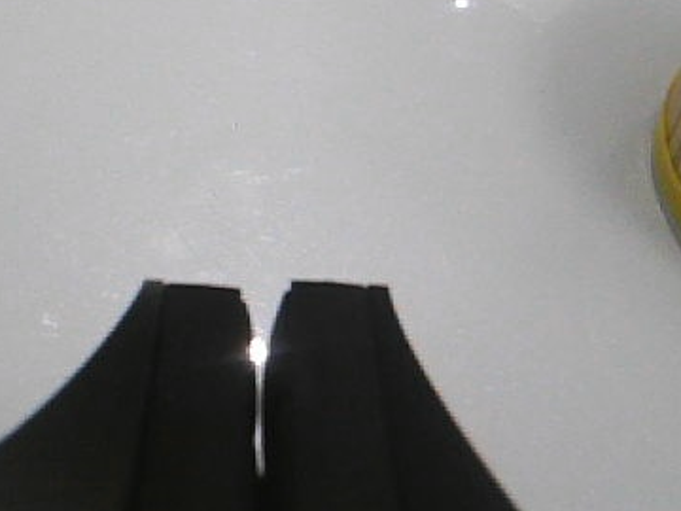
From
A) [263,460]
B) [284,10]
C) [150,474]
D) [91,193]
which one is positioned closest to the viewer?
[150,474]

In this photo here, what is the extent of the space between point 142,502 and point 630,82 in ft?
1.526

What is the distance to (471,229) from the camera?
1.394ft

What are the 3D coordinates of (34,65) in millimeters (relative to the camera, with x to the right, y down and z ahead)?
(-159, -98, 466)

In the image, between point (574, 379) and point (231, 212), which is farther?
point (231, 212)

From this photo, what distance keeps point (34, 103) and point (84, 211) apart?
0.256ft

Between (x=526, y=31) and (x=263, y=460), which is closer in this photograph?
(x=263, y=460)

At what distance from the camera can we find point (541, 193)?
442 mm

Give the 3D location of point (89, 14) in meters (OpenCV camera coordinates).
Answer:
(-0.139, -0.133, 0.496)

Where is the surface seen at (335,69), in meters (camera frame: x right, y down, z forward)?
(-0.002, -0.098, 0.484)

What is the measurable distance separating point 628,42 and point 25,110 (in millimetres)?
326

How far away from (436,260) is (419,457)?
0.328 meters

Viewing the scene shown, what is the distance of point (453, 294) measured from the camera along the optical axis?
0.403m

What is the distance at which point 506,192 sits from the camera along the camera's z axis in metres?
0.441

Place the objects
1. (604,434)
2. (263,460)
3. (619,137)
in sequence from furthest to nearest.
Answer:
(619,137)
(604,434)
(263,460)

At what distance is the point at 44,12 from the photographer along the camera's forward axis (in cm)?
49.3

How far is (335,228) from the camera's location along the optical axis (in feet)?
1.373

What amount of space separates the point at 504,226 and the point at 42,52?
0.830 feet

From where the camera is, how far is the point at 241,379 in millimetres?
96

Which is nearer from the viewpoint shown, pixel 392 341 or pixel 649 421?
pixel 392 341

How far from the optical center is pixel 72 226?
15.95 inches

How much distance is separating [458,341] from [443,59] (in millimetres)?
176

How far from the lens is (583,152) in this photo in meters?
0.462
